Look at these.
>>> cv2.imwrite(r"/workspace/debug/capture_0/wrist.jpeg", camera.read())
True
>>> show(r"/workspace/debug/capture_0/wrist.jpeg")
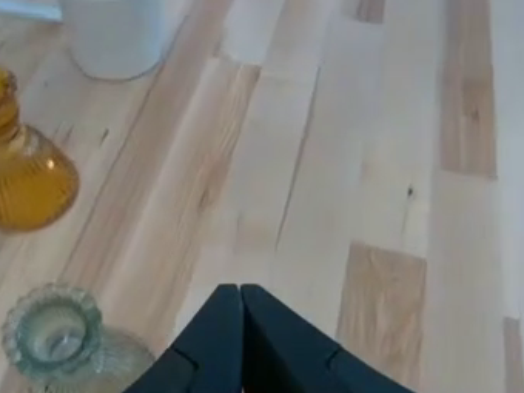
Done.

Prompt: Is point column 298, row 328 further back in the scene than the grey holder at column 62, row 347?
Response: No

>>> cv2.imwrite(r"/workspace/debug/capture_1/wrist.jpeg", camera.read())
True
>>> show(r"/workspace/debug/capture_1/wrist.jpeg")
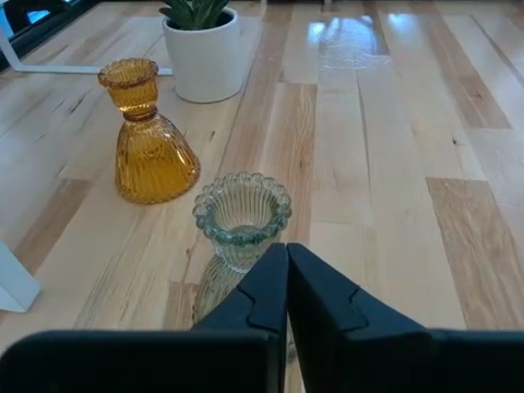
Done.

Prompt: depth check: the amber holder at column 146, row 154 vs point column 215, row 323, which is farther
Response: amber holder at column 146, row 154

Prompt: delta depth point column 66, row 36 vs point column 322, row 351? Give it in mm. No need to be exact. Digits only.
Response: 477

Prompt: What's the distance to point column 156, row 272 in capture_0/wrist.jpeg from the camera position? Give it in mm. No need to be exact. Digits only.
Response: 304

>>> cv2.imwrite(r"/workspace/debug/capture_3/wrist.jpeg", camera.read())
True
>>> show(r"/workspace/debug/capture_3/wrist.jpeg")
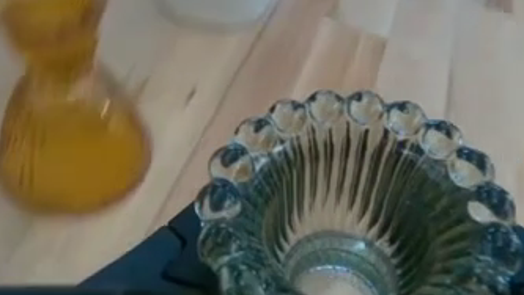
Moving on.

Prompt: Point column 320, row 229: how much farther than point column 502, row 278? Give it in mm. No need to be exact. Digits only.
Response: 30

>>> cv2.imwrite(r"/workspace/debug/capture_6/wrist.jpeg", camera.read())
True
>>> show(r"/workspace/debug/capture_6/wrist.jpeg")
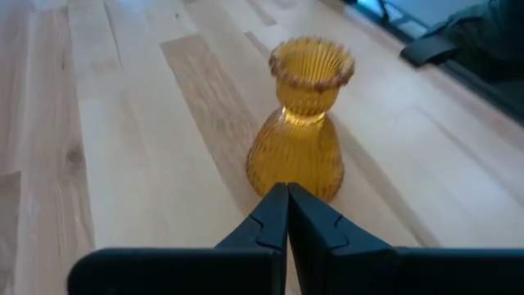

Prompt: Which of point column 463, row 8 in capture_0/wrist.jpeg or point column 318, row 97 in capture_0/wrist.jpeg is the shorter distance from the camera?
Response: point column 318, row 97 in capture_0/wrist.jpeg

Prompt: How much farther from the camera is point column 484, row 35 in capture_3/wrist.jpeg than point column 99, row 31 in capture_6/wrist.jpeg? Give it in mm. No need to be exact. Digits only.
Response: 58

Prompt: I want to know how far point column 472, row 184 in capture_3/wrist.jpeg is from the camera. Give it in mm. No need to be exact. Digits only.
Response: 73

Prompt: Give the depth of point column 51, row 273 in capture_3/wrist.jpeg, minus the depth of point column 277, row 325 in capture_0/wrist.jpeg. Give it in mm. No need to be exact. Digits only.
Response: 133

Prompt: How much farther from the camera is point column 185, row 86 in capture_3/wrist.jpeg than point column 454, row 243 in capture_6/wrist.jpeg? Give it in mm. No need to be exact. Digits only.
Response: 124

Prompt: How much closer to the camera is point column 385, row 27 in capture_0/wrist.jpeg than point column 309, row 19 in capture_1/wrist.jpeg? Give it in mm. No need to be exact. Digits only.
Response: 90

